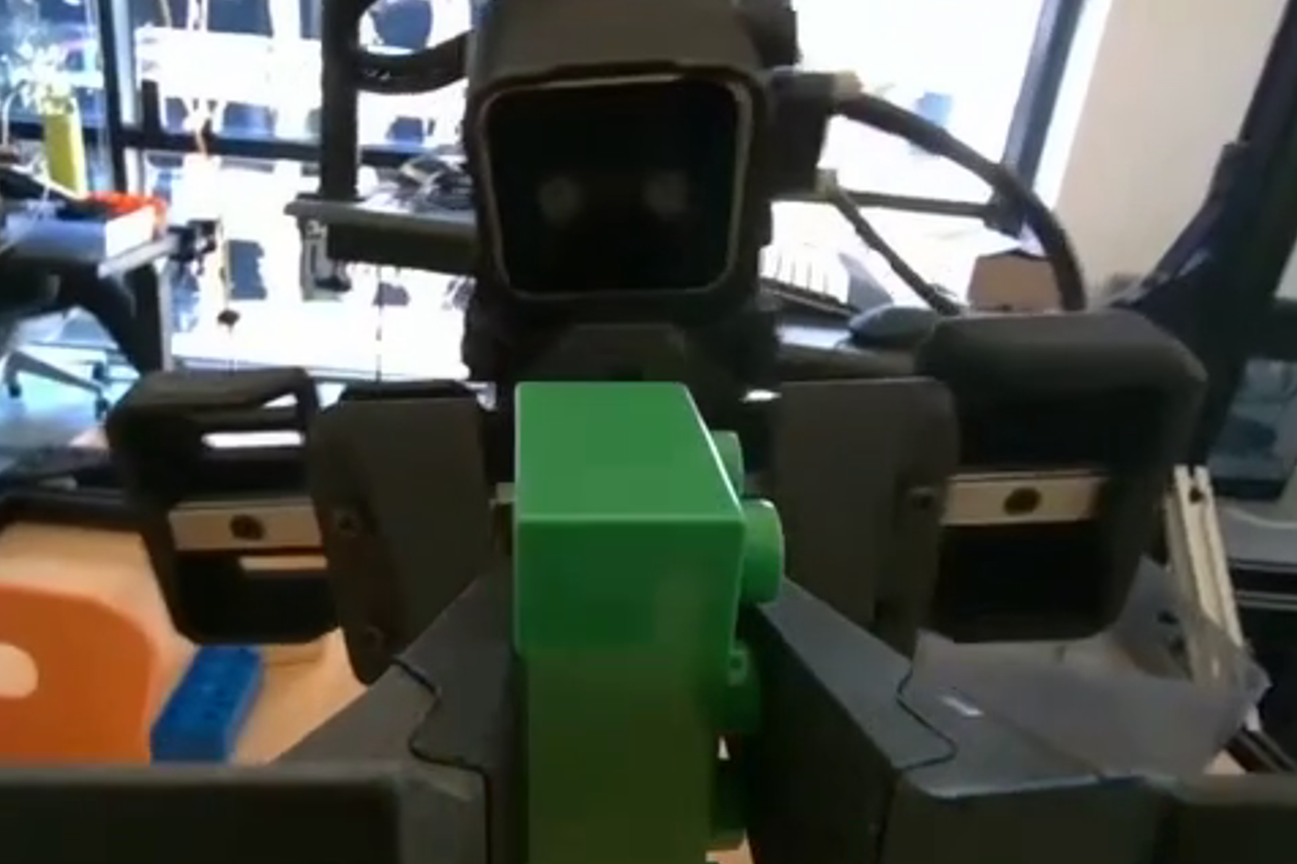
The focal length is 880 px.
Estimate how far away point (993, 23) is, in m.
2.890
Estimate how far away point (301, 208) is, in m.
0.994
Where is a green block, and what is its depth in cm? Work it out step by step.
Pixel: (630, 527)
Opposite edges: (519, 655), (731, 655)
Size in the image = 731 − 519 = 212 px
Actual size ≈ 2.0 cm
Distance = focal length × actual size / size in the image = 880 × 2.0 / 212 = 8.3 cm
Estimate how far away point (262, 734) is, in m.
0.406
